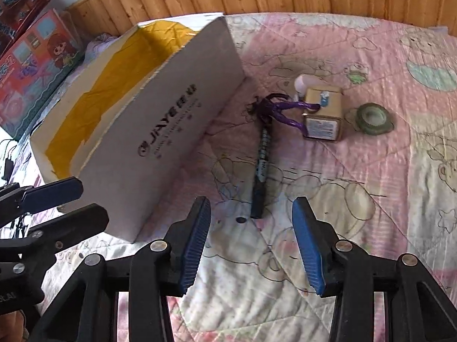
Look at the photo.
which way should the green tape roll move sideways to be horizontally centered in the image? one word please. left
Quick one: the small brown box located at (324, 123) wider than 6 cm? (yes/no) no
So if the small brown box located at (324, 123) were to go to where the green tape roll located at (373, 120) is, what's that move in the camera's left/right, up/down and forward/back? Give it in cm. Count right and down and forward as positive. (7.8, -0.8, 2.1)
